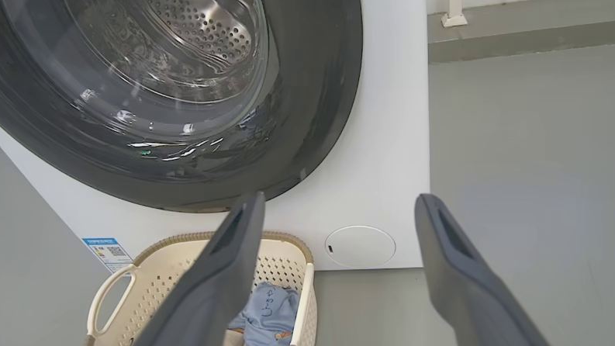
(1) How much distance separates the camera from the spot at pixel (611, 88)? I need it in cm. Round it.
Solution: 87
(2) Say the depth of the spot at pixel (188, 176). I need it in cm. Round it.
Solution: 50
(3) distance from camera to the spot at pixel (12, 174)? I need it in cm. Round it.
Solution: 114
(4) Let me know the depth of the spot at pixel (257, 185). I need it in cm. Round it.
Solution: 47
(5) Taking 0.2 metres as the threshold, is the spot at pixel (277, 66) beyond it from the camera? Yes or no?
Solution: Yes
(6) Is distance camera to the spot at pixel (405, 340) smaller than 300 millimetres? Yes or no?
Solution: No
